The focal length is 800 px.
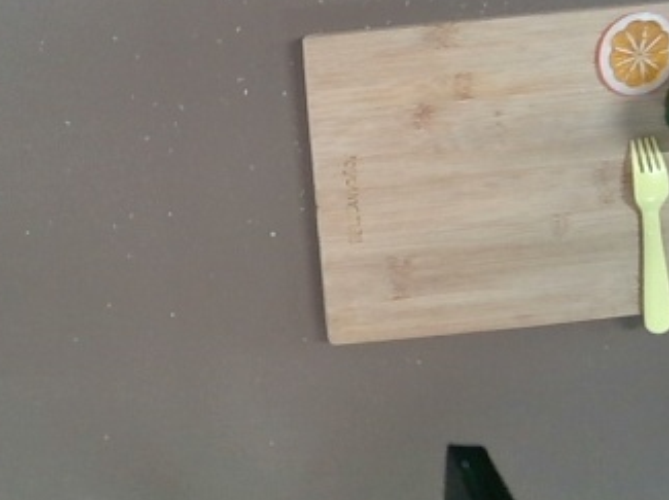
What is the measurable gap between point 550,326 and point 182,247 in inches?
11.68

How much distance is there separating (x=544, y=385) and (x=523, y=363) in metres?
0.028

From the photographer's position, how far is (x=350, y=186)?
0.584 metres

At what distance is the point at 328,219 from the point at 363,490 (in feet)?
0.822

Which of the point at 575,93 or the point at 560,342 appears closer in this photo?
the point at 575,93

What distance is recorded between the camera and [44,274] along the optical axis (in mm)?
602

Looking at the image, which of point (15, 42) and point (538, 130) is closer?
point (15, 42)

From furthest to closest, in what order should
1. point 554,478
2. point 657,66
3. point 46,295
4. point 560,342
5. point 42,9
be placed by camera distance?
point 554,478, point 560,342, point 46,295, point 657,66, point 42,9

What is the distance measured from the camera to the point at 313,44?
1.790ft

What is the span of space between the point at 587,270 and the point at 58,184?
0.405 metres

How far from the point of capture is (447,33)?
1.805 feet

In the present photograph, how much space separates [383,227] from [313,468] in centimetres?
22.4

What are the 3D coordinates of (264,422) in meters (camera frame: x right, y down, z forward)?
(-0.058, 0.141, 0.666)

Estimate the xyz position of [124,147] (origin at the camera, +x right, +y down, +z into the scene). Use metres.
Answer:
(-0.154, -0.075, 0.571)

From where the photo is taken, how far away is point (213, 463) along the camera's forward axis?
676 millimetres

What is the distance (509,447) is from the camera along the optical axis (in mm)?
693

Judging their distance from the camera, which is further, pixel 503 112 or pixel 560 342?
pixel 560 342

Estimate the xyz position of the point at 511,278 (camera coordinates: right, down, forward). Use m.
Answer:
(0.133, 0.021, 0.623)

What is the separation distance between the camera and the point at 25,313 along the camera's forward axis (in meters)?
0.612

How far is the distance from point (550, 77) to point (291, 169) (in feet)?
0.644

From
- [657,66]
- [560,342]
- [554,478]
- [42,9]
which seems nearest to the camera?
[42,9]

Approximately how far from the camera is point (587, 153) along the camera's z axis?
23.26 inches

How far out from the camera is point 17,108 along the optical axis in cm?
55.3
